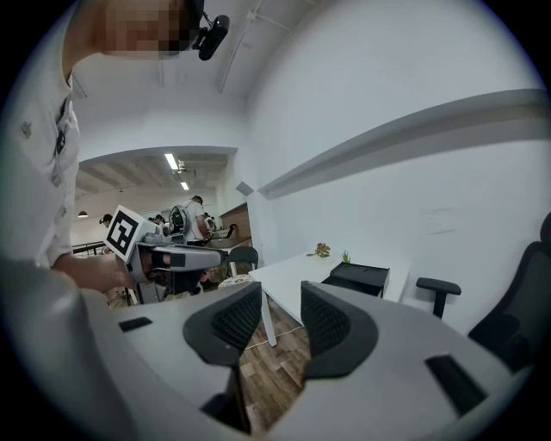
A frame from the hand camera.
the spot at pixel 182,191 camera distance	436.7 centimeters
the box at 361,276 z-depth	47.4 centimeters
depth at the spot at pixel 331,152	70.2 centimeters
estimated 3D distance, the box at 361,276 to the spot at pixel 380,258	29.6 centimeters
